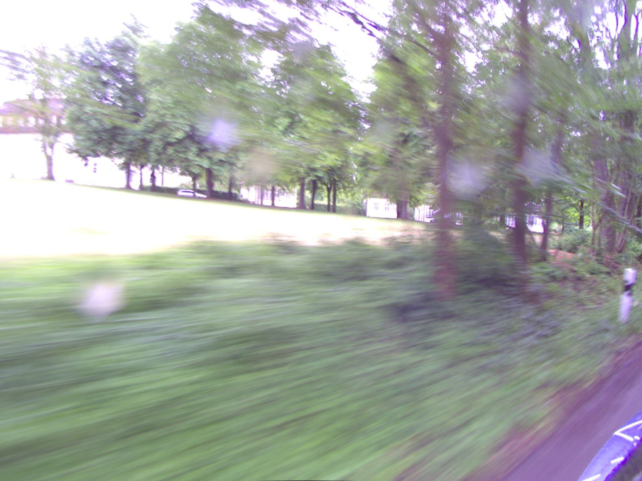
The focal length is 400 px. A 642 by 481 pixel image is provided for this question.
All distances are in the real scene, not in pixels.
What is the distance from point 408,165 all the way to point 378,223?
1358 centimetres

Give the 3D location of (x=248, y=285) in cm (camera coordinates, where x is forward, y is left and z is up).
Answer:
(489, 89, -54)

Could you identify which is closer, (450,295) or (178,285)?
(178,285)

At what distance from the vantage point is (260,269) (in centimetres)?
599

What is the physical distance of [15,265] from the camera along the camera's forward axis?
5514mm

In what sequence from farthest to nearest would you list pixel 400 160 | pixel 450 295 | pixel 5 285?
pixel 400 160
pixel 450 295
pixel 5 285

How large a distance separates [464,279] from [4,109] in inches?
301

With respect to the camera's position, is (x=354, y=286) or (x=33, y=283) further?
(x=354, y=286)

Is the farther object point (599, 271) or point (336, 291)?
point (599, 271)

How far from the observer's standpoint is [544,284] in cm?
925

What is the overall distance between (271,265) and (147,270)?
6.01ft

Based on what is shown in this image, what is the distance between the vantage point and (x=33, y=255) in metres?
6.10

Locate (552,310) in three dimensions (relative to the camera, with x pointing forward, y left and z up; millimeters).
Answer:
(7529, -4278, -1249)

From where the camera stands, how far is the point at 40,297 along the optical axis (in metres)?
3.26

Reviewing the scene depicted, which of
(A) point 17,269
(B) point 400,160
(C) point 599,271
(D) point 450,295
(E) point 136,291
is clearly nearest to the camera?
(E) point 136,291

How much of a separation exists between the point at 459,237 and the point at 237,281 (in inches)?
144

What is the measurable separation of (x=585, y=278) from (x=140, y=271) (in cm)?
1191

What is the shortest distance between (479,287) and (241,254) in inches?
174

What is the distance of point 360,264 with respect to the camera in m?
6.69

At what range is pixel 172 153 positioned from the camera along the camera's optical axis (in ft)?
108

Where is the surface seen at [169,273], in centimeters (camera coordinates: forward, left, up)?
(438, 168, -36)

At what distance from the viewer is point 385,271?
7.18 m

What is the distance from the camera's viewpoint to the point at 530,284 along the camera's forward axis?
26.0 feet
